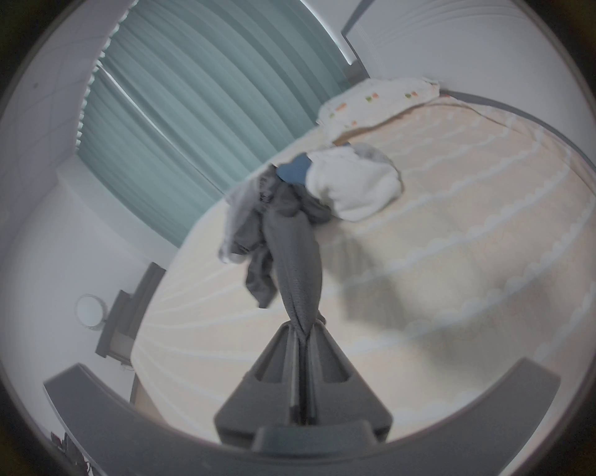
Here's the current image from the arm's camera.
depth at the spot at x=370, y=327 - 14.9 cm
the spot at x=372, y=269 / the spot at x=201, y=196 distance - 203.5 cm
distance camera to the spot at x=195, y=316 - 38.5 cm
